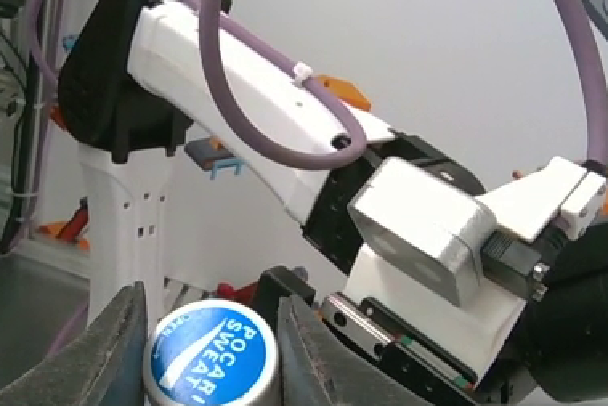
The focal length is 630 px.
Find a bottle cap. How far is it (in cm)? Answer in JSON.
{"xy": [212, 352], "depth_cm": 12.6}
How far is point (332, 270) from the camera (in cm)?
84.9
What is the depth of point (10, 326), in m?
0.762
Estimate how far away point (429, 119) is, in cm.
71.8
